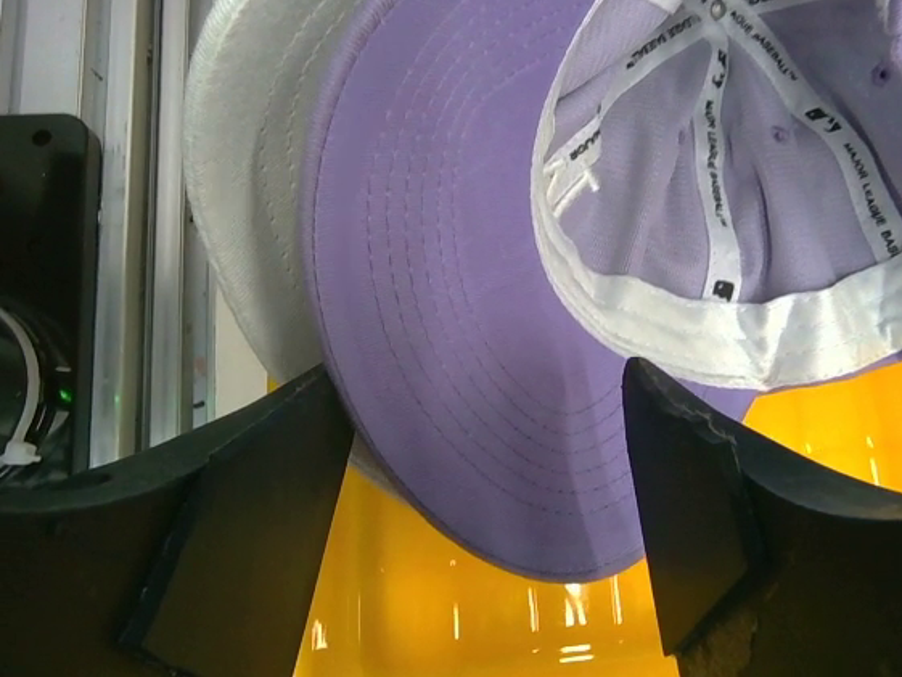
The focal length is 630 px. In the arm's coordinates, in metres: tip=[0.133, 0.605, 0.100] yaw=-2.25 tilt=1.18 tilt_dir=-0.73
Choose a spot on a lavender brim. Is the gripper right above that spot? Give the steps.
Lavender brim: at (436, 311)
Where the gripper would land: (488, 372)
Gap right in the image ~ -0.013 m
Gap up in the image ~ 0.008 m
Image right, in the arm's axes = (cos(yaw), sin(yaw)) = (cos(-2.25), sin(-2.25)) = (-0.628, -0.778)
Image up, in the arm's axes = (-sin(yaw), cos(yaw)) = (0.778, -0.628)
Move = gap right * image right + gap up * image up = -0.013 * (-0.628, -0.778) + 0.008 * (0.778, -0.628) = (0.014, 0.005) m
Target = tip + move = (0.133, 0.605) + (0.014, 0.005) = (0.147, 0.610) m
Distance to move = sqrt(0.014**2 + 0.005**2) = 0.015 m
Lined up (within 0.02 m)? 0.015 < 0.02, so yes
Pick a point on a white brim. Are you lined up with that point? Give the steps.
White brim: at (243, 148)
Where the gripper would land: (488, 372)
Gap right in the image ~ -0.050 m
Gap up in the image ~ 0.033 m
Image right, in the arm's axes = (cos(yaw), sin(yaw)) = (cos(-2.25), sin(-2.25)) = (-0.628, -0.778)
Image up, in the arm's axes = (-sin(yaw), cos(yaw)) = (0.778, -0.628)
Move = gap right * image right + gap up * image up = -0.050 * (-0.628, -0.778) + 0.033 * (0.778, -0.628) = (0.057, 0.018) m
Target = tip + move = (0.133, 0.605) + (0.057, 0.018) = (0.190, 0.623) m
Distance to move = sqrt(0.057**2 + 0.018**2) = 0.060 m
Lined up (within 0.02 m)? 0.060 >= 0.02, so no
